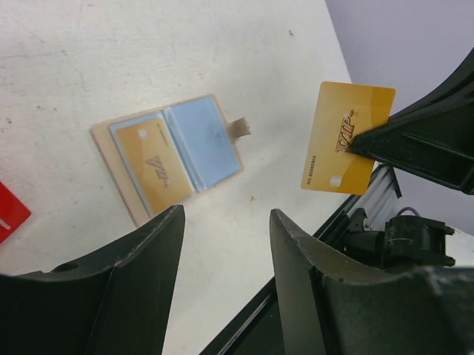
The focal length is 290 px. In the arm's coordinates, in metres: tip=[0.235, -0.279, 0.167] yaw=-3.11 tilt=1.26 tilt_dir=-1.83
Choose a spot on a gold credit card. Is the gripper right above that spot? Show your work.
Gold credit card: pixel (153, 160)
Going straight down, the gripper lands at: (115, 231)
Error right in the image ≈ 0.026 m
Error up in the image ≈ 0.070 m
Image right, in the arm's axes = (cos(yaw), sin(yaw)) = (cos(-3.11), sin(-3.11)) = (-1.000, -0.032)
Image up, in the arm's axes = (-sin(yaw), cos(yaw)) = (0.032, -1.000)
Move = error right * image right + error up * image up = 0.026 * (-1.000, -0.032) + 0.070 * (0.032, -1.000) = (-0.024, -0.071) m
New position = tip + move = (0.235, -0.279) + (-0.024, -0.071) = (0.211, -0.350) m
Length of the move = sqrt((-0.024)^2 + (-0.071)^2) = 0.075 m
Lined up (within 0.02 m)? 0.075 >= 0.02, so no
